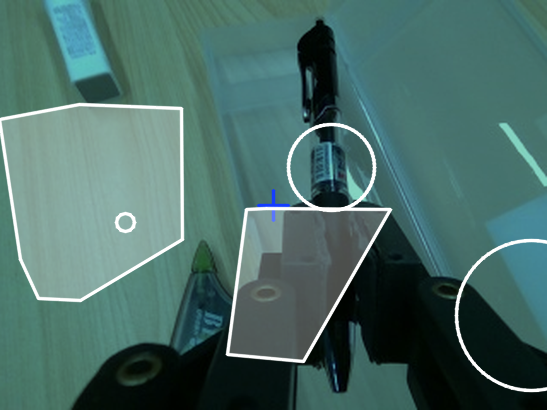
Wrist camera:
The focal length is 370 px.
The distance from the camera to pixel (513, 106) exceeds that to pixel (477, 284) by 46 millimeters.
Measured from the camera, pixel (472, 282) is 162 millimeters away.
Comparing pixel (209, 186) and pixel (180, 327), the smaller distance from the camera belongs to pixel (180, 327).
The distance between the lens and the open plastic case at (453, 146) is 195 millimeters.
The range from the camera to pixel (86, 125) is 199 millimeters.
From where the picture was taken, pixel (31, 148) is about 192 millimeters away.
